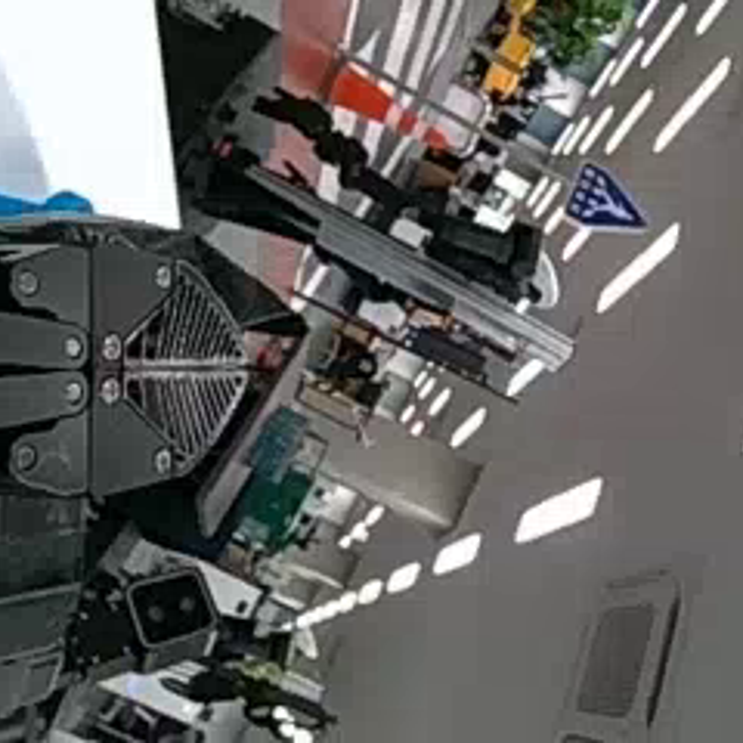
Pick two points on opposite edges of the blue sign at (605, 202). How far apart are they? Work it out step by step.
Physical span ≈ 42.2 cm
Edge pixels: (573, 188), (641, 218)
Span in the image = √((641 − 573)² + (218 − 188)²) = 74 px
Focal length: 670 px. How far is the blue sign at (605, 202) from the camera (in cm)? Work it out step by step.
Distance from the camera = focal length × physical span / span in the image = 670 × 42.2 / 74 = 382.1 cm
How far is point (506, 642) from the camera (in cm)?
445.7
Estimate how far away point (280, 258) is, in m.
4.984
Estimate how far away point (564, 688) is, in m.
3.472
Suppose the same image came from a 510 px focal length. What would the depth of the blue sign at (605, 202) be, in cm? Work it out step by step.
Distance from the camera = focal length × physical span / span in the image = 510 × 42.2 / 74 = 290.8 cm
